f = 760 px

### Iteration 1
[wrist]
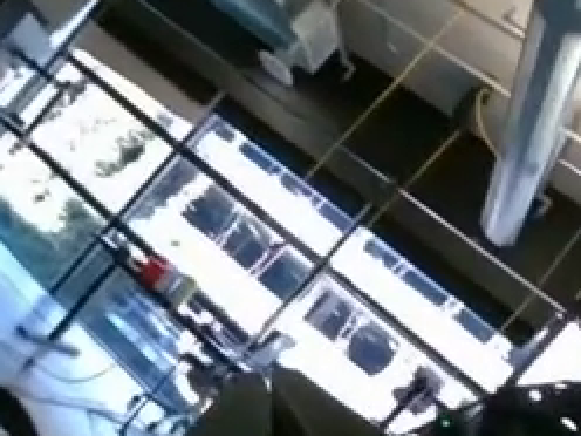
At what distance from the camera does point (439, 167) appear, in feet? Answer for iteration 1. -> 16.1 feet.
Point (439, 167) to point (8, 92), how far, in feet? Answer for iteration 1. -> 9.2 feet.

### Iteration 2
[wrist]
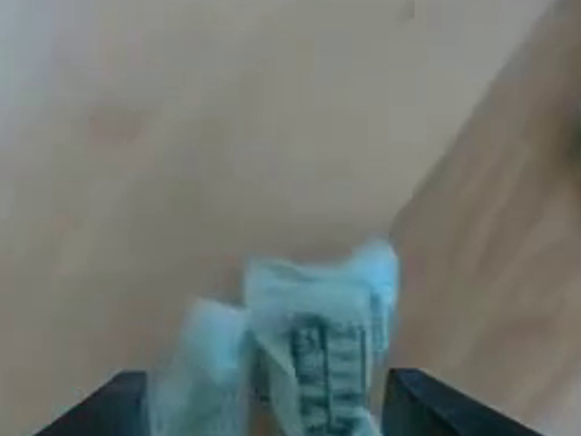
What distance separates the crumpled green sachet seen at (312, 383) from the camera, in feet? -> 0.4 feet.
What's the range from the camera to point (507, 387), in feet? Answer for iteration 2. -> 0.5 feet.

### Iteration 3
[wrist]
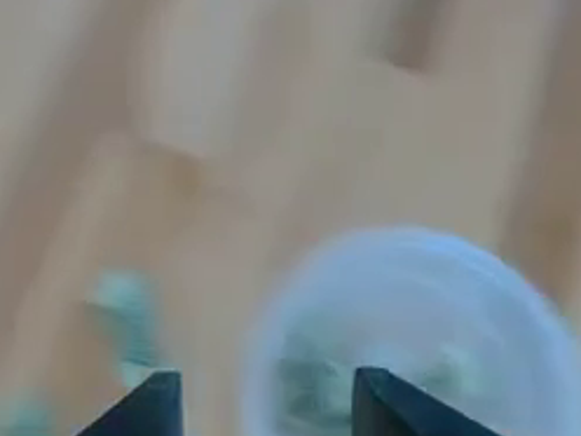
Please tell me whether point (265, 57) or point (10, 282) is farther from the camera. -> Point (265, 57).
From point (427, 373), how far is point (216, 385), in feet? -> 0.3 feet.
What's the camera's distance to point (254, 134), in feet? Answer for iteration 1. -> 16.4 feet.
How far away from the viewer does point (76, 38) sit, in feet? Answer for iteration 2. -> 0.4 feet.

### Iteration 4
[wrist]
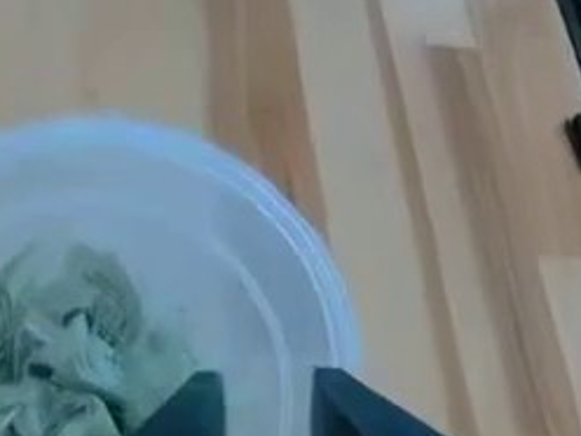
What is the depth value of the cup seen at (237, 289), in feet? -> 0.6 feet.
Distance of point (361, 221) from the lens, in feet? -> 1.0 feet.
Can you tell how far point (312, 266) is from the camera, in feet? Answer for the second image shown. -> 0.4 feet.
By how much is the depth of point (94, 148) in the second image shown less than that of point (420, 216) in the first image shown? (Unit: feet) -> 15.4 feet.

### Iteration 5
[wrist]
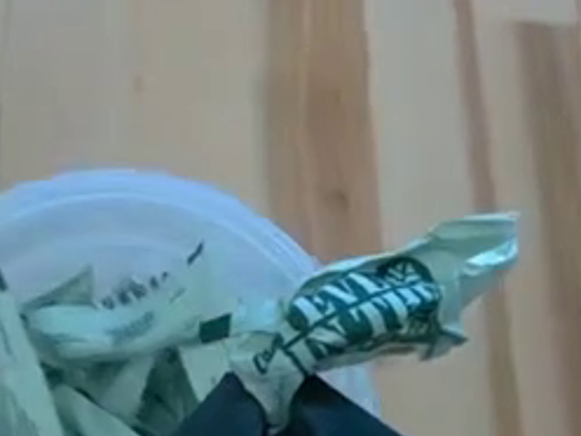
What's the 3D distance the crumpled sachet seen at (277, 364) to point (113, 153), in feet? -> 0.6 feet.

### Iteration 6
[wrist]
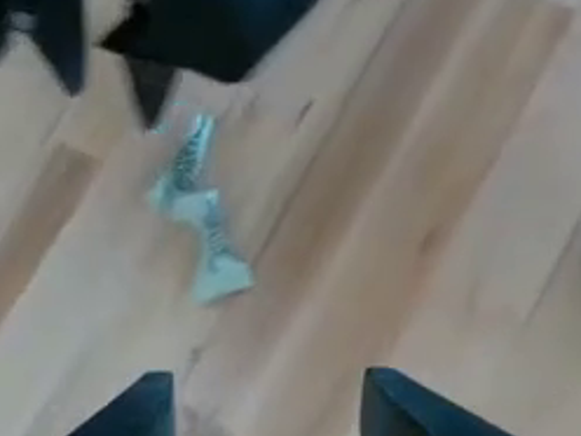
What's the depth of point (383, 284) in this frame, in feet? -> 1.2 feet.
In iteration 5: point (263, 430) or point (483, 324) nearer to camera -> Point (263, 430).
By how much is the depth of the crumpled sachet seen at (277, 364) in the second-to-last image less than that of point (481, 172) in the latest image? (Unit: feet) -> 0.9 feet.
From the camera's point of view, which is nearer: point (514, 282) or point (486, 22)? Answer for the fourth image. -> Point (514, 282).
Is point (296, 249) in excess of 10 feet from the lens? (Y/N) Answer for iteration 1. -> Y.
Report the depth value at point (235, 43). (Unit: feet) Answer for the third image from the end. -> 1.0 feet.
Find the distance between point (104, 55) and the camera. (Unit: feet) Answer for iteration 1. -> 17.0 feet.
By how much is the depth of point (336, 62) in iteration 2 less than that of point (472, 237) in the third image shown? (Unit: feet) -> 0.7 feet.
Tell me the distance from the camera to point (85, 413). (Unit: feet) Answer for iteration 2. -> 0.3 feet.
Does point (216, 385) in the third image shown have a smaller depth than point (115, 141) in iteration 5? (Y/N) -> N.
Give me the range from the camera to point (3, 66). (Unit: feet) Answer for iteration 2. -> 0.4 feet.
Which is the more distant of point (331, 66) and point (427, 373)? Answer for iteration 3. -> Point (331, 66).
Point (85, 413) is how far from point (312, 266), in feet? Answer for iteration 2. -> 0.2 feet.
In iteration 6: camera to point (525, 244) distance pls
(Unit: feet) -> 1.2 feet.
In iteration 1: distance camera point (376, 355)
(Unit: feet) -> 14.9 feet.
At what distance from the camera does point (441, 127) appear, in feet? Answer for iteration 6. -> 1.2 feet.
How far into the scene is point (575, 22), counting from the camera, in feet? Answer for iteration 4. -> 1.3 feet.
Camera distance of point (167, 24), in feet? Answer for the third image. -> 1.2 feet.
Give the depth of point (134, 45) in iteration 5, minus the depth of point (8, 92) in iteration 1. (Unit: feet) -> -14.9 feet.
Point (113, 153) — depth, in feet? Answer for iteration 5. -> 0.9 feet.
